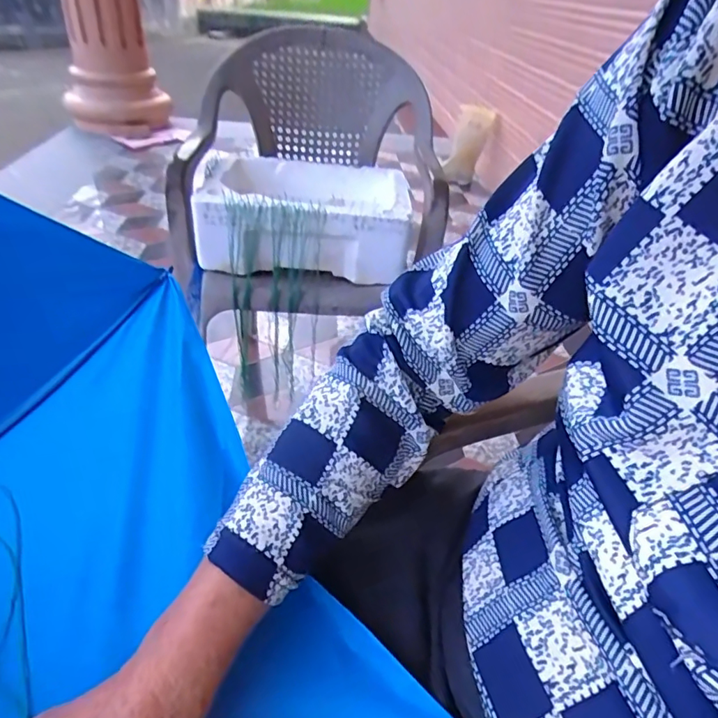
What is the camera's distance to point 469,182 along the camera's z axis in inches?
93.32

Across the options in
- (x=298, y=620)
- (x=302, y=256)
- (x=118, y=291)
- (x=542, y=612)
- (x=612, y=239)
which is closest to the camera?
(x=612, y=239)

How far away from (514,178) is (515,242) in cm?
4.4

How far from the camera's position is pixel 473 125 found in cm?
224.6

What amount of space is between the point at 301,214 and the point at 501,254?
2.121 feet

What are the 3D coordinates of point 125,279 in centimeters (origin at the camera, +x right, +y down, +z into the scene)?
(-17.4, -5.9, 38.3)

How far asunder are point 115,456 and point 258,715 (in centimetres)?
18.3

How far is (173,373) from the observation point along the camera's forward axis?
0.366 metres

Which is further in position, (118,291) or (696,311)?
(118,291)

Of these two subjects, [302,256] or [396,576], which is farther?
[302,256]

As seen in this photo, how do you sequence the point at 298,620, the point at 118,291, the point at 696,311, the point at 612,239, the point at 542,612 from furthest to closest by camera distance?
the point at 118,291, the point at 298,620, the point at 542,612, the point at 612,239, the point at 696,311

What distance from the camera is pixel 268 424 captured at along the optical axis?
3.512 feet

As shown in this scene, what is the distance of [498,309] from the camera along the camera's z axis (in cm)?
26.2

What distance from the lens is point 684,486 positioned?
0.184 m

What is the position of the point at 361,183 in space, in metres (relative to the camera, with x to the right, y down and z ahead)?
(0.005, -0.363, 1.068)

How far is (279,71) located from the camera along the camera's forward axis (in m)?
1.087

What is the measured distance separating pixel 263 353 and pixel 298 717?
115.6cm

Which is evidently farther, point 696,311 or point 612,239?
point 612,239

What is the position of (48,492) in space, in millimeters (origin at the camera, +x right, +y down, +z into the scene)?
(-201, 86, 334)

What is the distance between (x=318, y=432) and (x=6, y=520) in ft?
0.689

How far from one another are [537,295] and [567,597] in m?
0.141

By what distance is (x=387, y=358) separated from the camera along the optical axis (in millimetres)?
292

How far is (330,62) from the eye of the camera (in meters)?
1.057
